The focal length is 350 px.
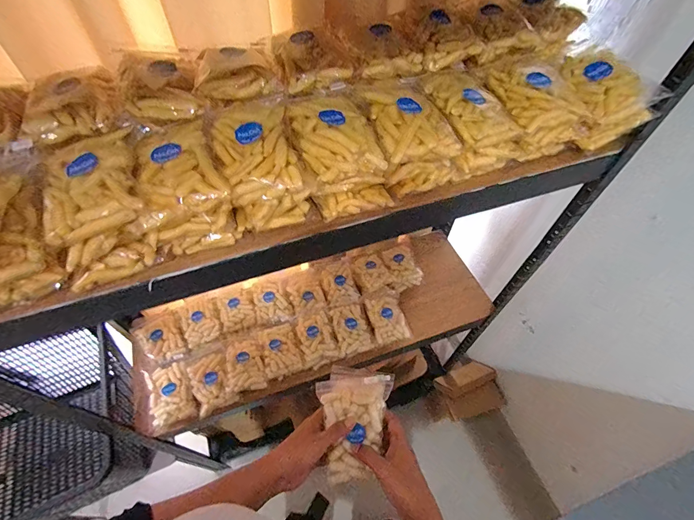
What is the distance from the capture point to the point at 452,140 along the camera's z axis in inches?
15.04

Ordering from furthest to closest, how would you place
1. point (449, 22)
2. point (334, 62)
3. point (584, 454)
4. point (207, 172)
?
point (584, 454) → point (449, 22) → point (334, 62) → point (207, 172)

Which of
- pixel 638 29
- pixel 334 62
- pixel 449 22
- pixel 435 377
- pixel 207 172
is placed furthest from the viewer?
pixel 435 377

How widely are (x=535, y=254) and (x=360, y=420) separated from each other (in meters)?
0.497

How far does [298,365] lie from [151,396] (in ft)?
1.019

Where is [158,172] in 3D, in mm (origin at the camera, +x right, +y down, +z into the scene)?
(-176, -82, 323)

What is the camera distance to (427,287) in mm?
966

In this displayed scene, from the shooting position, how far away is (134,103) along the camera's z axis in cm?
34.7

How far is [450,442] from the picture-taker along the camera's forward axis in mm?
1284

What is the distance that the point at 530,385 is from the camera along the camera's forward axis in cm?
117.2

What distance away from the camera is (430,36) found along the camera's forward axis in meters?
0.450

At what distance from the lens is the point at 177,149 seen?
0.333m

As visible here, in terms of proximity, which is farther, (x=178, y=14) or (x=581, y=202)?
(x=581, y=202)

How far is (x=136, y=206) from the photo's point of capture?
297 millimetres

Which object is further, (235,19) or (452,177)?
(235,19)

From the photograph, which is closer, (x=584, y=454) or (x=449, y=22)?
(x=449, y=22)

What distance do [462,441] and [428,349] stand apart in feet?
1.136

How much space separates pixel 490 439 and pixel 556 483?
21.6 centimetres

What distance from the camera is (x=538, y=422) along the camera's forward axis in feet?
3.766

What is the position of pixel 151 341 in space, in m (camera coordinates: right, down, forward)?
(-0.450, 0.187, 0.785)

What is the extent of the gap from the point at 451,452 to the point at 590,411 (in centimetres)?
48.8

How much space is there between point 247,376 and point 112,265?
18.66 inches

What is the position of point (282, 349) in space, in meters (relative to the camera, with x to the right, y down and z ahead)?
(-0.146, 0.203, 0.784)
